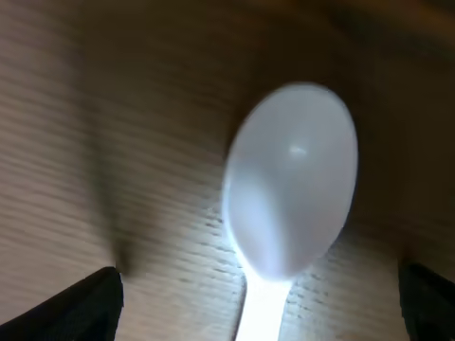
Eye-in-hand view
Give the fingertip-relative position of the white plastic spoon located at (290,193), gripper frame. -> Right: 0.7 centimetres / up: 3.0 centimetres / forward: 0.2 centimetres.
